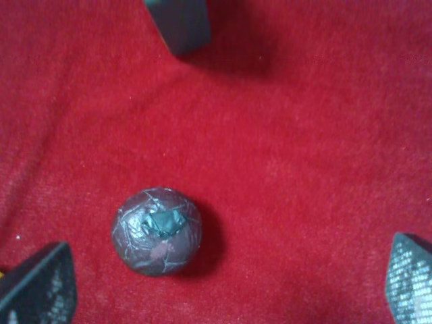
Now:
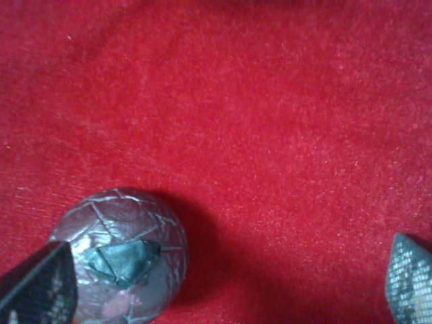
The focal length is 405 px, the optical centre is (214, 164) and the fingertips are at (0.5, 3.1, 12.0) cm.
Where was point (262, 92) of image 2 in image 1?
[249, 132]
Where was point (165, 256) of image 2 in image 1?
[189, 222]
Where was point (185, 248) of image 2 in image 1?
[200, 223]
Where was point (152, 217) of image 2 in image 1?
[181, 199]
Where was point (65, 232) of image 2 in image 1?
[129, 206]
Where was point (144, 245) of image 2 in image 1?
[177, 212]
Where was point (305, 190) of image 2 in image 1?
[277, 195]
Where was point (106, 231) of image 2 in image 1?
[155, 205]
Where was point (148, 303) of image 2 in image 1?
[178, 251]
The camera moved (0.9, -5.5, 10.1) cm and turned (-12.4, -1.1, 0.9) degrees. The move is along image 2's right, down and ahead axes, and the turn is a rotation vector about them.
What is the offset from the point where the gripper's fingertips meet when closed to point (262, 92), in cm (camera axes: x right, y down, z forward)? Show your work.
In image 1: (249, 132)
Lens distortion: small
With the camera's turn undone = (249, 132) rotated by (12.4, 1.1, -0.9) degrees = (257, 40)
Disparity in y = 40 - 92 = -52 px
Pixels from centre = 40 - 164 = -124 px
Depth = (focal length · move down - pixels from centre · move ahead) / disparity = (405 · (-5.5) - (-124) · 10.1) / (-52) = (-2227.5 - (-1252.4)) / (-52) = -975.1 / (-52) = 18.8 cm
Right of the camera = (x - centre x) · depth / focal length = (262 - 214) · 18.8 / 405 = 2.2 cm
Down from the camera = (y - centre y) · depth / focal length = (92 - 164) · 18.8 / 405 = -3.3 cm
Offset = (right, down, depth) - fingertips = (2.2, -3.3, 18.8) - (0.5, 3.1, 12.0) = (1.7, -6.4, 6.8) cm
If I closed now, would that point be between the fingertips? no
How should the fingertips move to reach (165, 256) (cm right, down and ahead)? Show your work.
In image 1: (189, 222)
Lens distortion: small
With the camera's turn undone = (189, 222) rotated by (12.4, 1.1, -0.9) degrees = (197, 134)
Disparity in y = 134 - 256 = -122 px
Pixels from centre = 134 - 164 = -30 px
Depth = (focal length · move down - pixels from centre · move ahead) / disparity = (405 · (-5.5) - (-30) · 10.1) / (-122) = (-2227.5 - (-303)) / (-122) = -1924.5 / (-122) = 15.8 cm
Right of the camera = (x - centre x) · depth / focal length = (165 - 214) · 15.8 / 405 = -1.9 cm
Down from the camera = (y - centre y) · depth / focal length = (256 - 164) · 15.8 / 405 = 3.6 cm
Offset = (right, down, depth) - fingertips = (-1.9, 3.6, 15.8) - (0.5, 3.1, 12.0) = (-2.4, 0.5, 3.8) cm
If I closed now, would that point be between the fingertips? no
